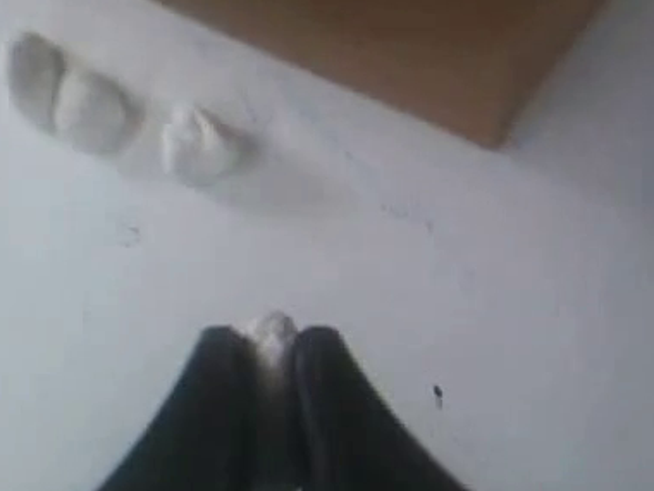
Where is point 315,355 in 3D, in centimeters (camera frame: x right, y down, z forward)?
(-0.1, 1.4, 10.7)

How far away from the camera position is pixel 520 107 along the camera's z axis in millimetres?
230

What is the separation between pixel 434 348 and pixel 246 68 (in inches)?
3.75

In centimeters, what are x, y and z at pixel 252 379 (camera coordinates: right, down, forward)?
(-0.9, 1.6, 10.5)

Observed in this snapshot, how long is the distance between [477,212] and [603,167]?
34 millimetres

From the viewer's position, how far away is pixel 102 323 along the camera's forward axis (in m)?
0.246

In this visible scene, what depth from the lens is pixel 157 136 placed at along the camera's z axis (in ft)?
0.812

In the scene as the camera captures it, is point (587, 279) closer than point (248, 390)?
No

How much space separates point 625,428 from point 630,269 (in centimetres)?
4.0

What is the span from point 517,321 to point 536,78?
0.064m

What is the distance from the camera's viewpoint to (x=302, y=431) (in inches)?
3.82

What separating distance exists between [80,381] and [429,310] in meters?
0.102

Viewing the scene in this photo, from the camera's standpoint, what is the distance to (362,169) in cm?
23.9

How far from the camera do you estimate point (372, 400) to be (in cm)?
9.8

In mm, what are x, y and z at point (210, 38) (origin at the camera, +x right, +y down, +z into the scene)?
(-34, -62, 247)

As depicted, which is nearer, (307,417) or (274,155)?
(307,417)

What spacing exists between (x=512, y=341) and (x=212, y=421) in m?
0.152

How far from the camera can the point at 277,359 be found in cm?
11.0

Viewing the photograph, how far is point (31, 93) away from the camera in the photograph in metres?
0.244

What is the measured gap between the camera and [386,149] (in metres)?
0.238
